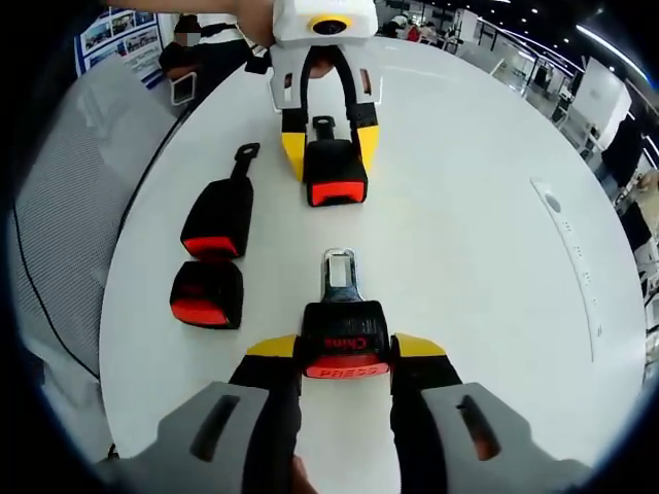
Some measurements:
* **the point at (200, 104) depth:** 33.7 centimeters
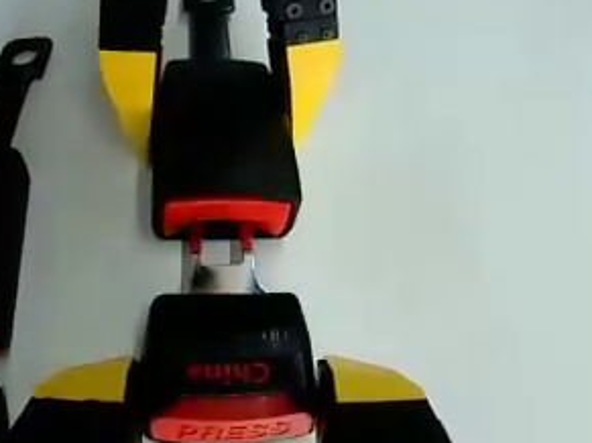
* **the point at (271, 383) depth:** 10.8 centimeters
